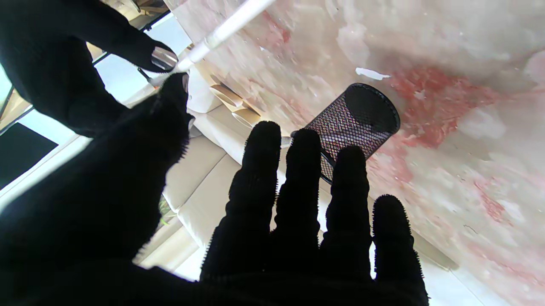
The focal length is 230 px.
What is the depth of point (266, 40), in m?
0.36
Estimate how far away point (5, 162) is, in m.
2.71
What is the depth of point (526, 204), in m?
0.21
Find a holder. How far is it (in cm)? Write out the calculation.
Pixel: (354, 123)
Edges: (326, 107), (371, 155)
Apparent size = sqrt((371 - 326)^2 + (155 - 107)^2) = 66 px
Physical size: about 7.8 cm
Depth = focal length * physical size / apparent size = 230 * 7.8 / 66 = 27.2 cm
